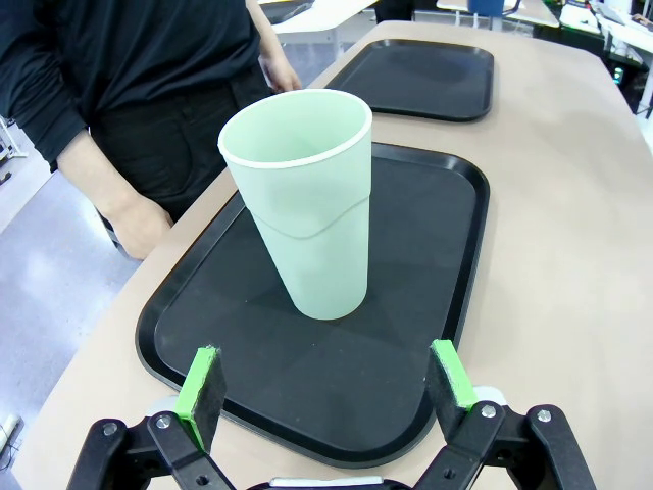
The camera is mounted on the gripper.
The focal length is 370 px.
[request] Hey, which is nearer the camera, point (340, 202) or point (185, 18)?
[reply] Point (340, 202).
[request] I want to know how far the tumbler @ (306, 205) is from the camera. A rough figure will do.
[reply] Approx. 19 cm.
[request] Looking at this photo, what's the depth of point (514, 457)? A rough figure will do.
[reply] Approx. 9 cm.
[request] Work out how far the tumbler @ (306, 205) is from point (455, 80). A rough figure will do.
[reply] Approx. 51 cm.
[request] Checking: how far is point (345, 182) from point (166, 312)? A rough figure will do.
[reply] Approx. 23 cm.
